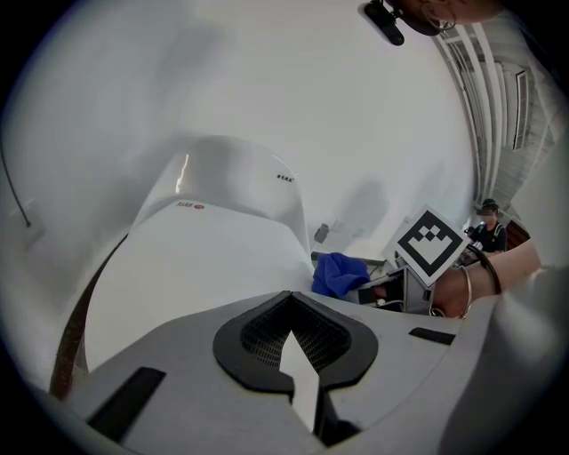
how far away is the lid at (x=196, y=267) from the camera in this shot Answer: About 0.181m.
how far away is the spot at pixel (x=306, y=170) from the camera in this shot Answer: About 0.697m.
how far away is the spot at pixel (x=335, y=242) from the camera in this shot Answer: About 1.065m.
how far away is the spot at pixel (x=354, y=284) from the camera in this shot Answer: About 0.164m.
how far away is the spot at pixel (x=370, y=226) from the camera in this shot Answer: About 1.065m.
